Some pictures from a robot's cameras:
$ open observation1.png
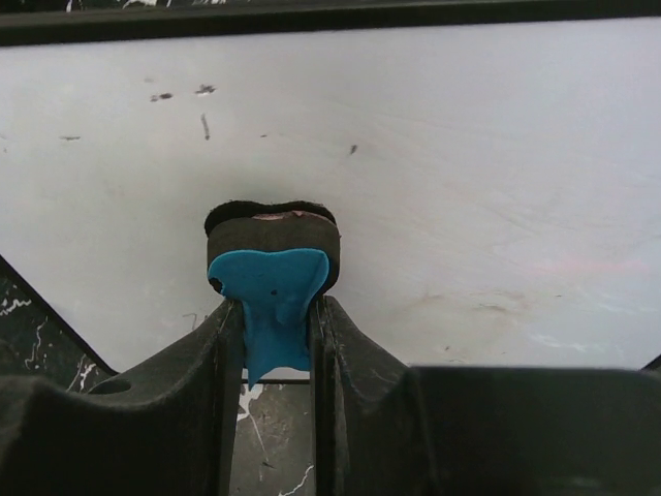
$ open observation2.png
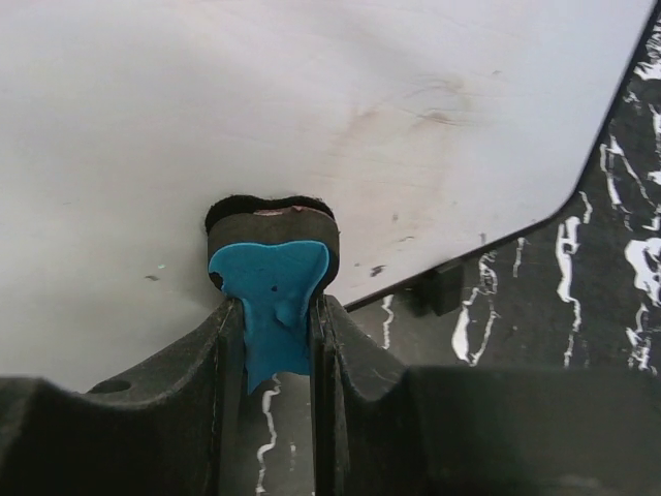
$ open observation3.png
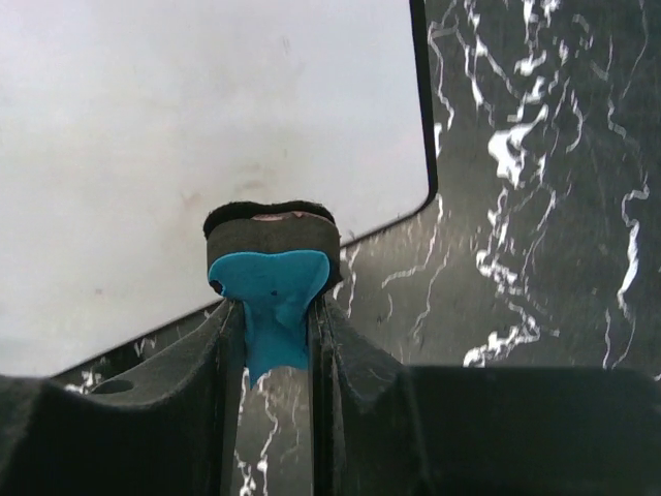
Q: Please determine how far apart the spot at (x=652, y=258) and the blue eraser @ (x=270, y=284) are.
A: ~11.9 in
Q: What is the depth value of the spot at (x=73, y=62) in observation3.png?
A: ~6.0 in
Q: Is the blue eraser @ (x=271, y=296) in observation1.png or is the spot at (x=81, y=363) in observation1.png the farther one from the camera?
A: the spot at (x=81, y=363) in observation1.png
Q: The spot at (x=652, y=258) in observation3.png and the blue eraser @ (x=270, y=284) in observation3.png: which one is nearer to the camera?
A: the blue eraser @ (x=270, y=284) in observation3.png
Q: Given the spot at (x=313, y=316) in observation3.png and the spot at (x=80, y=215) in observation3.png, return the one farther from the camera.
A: the spot at (x=80, y=215) in observation3.png
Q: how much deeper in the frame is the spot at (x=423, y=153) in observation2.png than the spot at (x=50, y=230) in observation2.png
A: ~1.9 in
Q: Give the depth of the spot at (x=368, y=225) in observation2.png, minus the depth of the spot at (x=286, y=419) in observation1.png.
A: -4.6 in
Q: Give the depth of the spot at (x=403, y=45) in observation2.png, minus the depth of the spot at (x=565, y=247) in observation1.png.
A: -1.7 in
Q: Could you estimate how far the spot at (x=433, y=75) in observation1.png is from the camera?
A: ~4.4 in
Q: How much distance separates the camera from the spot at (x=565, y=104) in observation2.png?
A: ~6.8 in
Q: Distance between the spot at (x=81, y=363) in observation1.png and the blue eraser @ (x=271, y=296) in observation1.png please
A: ~8.7 in
